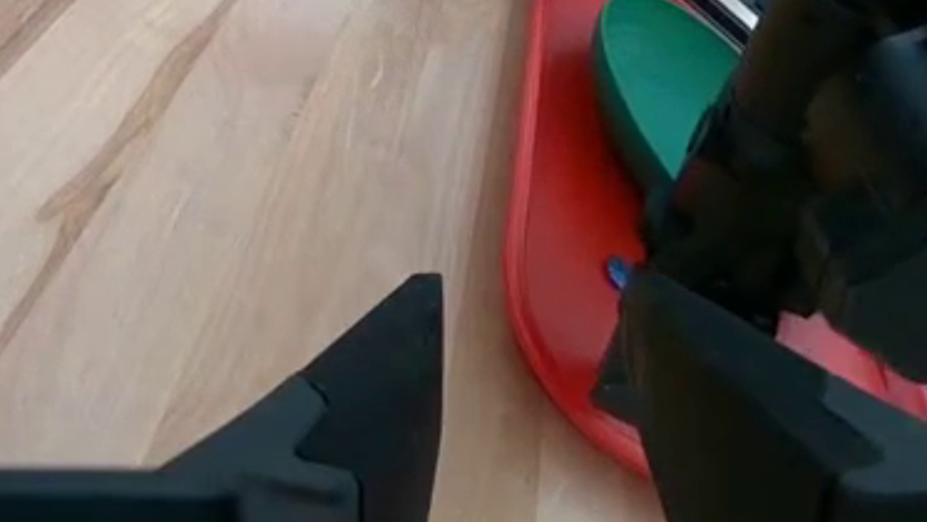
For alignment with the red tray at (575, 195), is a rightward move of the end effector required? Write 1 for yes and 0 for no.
1
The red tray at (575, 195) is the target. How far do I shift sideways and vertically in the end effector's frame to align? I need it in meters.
0.053 right, then 0.111 down
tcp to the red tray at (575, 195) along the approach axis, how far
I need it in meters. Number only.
0.300
